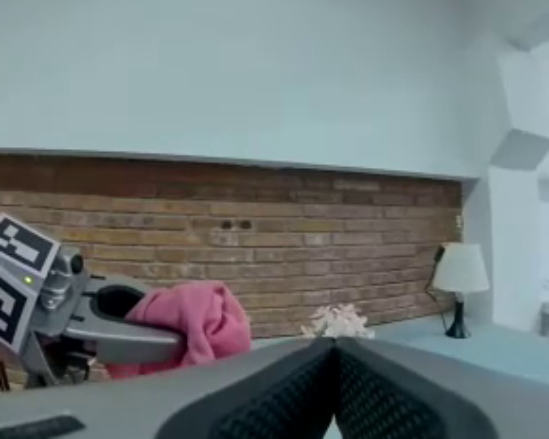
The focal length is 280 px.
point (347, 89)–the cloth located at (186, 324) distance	39.8 inches.
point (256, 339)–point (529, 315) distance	51.1 inches.
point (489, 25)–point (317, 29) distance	36.2 inches.
